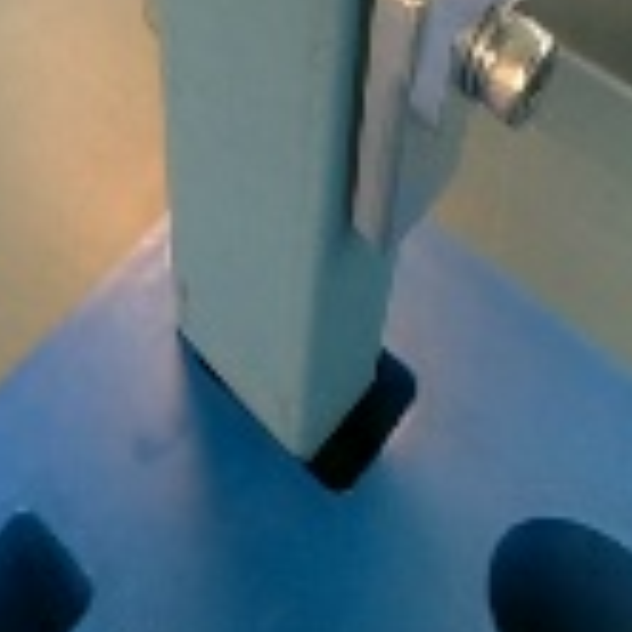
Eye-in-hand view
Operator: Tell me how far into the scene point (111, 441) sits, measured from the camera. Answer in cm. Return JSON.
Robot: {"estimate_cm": 18}
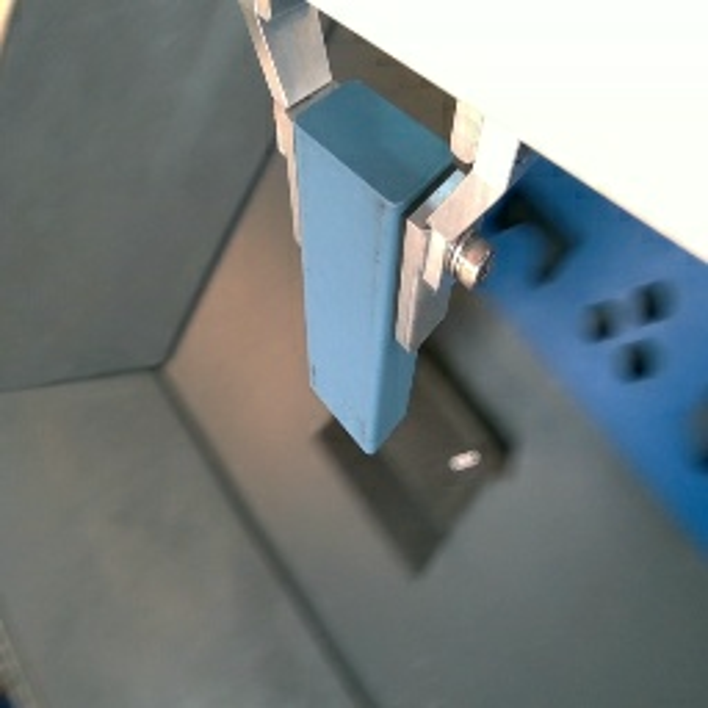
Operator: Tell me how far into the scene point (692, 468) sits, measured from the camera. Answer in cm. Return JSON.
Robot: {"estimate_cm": 25}
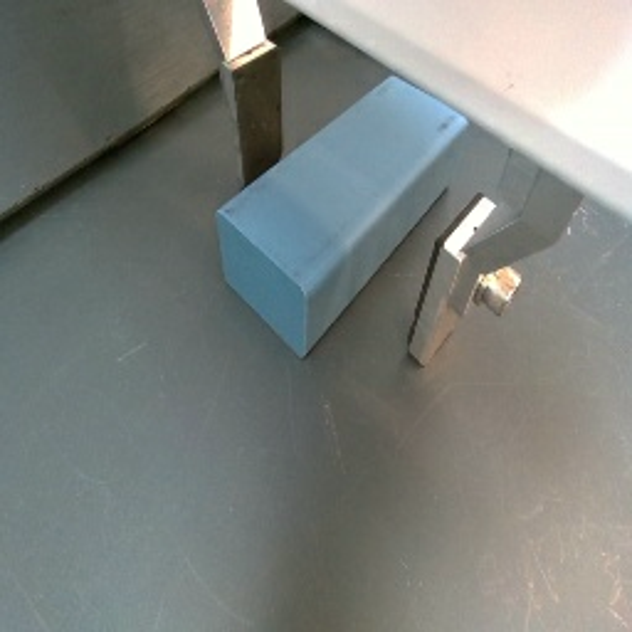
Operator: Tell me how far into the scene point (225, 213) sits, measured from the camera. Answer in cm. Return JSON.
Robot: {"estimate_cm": 12}
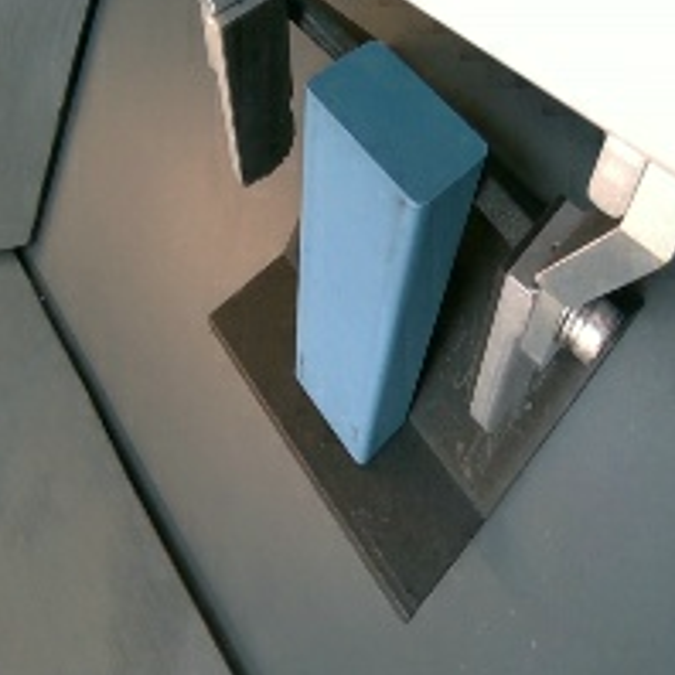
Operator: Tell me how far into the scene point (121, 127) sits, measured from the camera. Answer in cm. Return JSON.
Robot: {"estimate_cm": 31}
